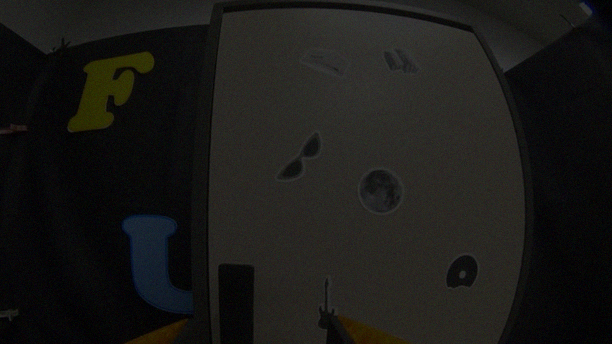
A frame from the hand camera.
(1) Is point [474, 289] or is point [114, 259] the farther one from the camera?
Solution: Point [114, 259] is further.
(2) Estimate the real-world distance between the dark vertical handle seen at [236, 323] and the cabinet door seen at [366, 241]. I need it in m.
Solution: I'd say 0.150 m.
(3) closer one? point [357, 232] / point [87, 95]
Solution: The nearer one is point [357, 232].
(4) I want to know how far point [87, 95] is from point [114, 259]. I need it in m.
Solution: Just about 0.606 m.
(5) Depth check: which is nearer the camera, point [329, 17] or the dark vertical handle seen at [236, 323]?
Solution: The dark vertical handle seen at [236, 323] is nearer.
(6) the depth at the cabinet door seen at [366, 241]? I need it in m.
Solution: 0.244 m or so.
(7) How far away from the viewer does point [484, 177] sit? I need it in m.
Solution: Close to 0.262 m.
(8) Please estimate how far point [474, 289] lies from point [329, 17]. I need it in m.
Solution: approx 0.407 m
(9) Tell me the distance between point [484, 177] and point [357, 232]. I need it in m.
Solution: 0.168 m or so.
